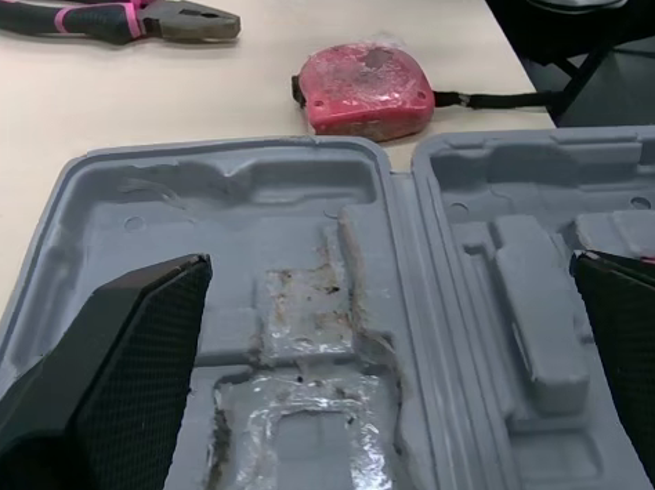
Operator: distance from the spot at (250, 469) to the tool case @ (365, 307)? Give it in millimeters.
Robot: 55 millimeters
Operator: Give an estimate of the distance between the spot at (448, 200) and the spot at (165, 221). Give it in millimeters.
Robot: 105 millimeters
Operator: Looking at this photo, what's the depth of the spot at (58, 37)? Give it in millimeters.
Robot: 303 millimeters
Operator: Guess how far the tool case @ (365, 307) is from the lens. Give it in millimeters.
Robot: 165 millimeters
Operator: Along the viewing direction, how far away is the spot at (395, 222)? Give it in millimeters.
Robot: 183 millimeters
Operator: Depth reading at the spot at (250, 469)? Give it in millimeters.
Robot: 140 millimeters
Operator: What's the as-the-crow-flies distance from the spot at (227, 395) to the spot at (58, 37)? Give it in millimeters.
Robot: 250 millimeters
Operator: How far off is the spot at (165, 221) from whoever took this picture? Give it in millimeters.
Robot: 197 millimeters
